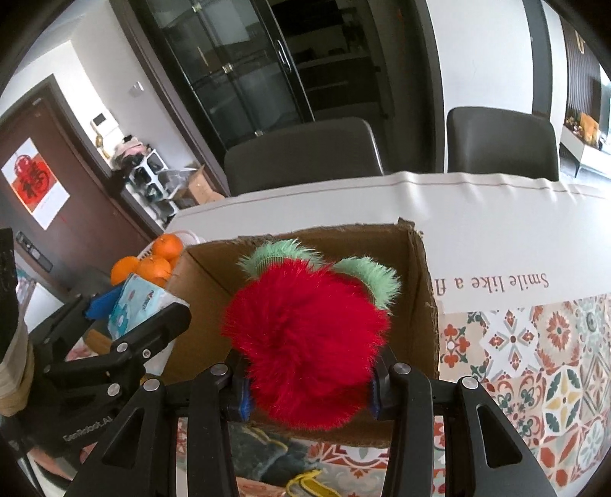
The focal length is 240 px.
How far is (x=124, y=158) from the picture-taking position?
1.141m

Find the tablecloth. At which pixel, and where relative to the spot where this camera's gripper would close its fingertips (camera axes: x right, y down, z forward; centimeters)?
(497, 245), offset (28.6, -6.4, 14.6)

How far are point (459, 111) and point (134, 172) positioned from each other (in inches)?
74.12

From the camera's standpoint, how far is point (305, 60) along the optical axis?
6.695ft

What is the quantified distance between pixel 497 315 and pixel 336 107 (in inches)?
117.35

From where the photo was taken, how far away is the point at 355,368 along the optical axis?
7.5cm

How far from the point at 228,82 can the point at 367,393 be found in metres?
1.544

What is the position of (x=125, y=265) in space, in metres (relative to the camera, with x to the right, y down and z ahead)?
(-0.365, 0.004, 0.365)

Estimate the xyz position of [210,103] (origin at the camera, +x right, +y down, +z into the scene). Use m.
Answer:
(-0.625, -1.017, 1.150)

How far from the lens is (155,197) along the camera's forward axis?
145.9 centimetres

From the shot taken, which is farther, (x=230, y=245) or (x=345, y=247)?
(x=230, y=245)

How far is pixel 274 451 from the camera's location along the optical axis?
0.619 ft

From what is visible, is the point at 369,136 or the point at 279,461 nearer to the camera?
the point at 279,461

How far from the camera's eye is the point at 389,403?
0.064 m

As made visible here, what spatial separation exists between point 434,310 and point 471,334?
0.570 ft

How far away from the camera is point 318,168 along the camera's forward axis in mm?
475

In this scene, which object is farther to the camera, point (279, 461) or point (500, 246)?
point (500, 246)

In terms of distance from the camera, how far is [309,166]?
0.479 meters
